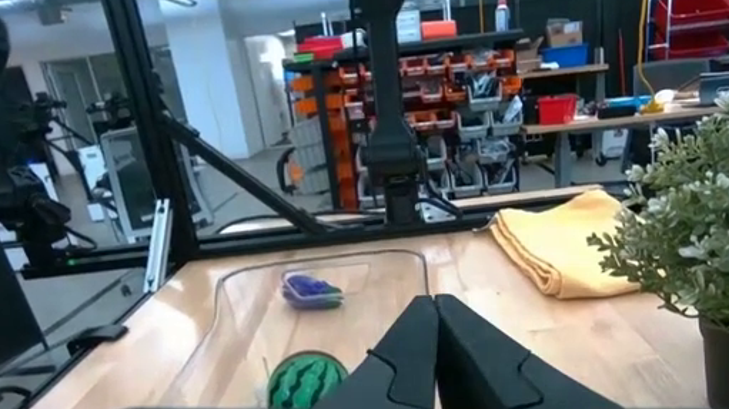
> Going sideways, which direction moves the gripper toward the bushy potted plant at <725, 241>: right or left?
right
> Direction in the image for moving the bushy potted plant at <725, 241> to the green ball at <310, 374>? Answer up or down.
down
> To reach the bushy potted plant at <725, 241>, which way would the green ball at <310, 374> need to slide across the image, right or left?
right
